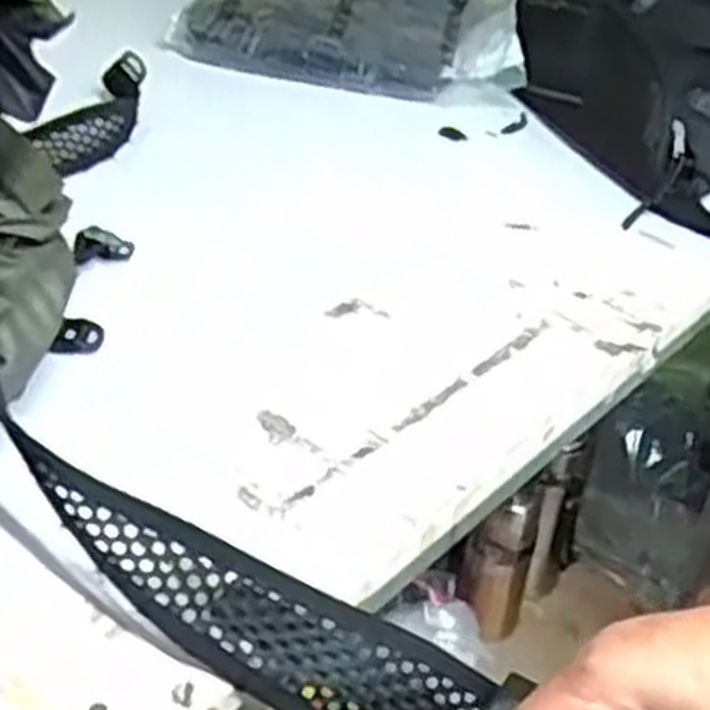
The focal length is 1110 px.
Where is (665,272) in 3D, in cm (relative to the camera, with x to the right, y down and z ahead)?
(20.3, -5.4, 72.5)

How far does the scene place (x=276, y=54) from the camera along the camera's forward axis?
0.882 meters

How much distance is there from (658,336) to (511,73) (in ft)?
0.998

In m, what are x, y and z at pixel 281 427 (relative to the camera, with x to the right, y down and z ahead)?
(-0.038, 0.037, 0.573)

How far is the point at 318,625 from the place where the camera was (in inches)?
18.33

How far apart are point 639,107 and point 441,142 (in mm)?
148

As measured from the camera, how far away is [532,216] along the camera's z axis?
0.771 metres

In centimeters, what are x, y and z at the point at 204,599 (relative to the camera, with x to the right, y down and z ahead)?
(-6.1, 9.9, 45.0)

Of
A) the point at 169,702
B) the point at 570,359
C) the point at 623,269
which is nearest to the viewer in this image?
the point at 169,702

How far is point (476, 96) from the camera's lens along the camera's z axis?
886 millimetres

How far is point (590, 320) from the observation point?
0.673 metres

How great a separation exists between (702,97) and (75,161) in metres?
0.471

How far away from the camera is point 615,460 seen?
1.160m

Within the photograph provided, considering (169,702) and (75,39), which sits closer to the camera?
(169,702)

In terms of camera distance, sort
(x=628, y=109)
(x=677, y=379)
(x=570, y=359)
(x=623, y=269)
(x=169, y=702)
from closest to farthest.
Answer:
(x=169, y=702) → (x=570, y=359) → (x=623, y=269) → (x=628, y=109) → (x=677, y=379)

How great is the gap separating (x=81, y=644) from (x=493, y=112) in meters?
0.563

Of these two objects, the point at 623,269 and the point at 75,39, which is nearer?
the point at 623,269

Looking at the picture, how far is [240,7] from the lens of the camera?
89.1cm

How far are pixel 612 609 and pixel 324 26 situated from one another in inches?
28.51

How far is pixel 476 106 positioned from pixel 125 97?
0.897ft

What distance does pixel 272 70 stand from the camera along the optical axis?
0.883 metres

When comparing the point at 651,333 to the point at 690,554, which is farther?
the point at 690,554

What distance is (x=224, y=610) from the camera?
0.453 meters
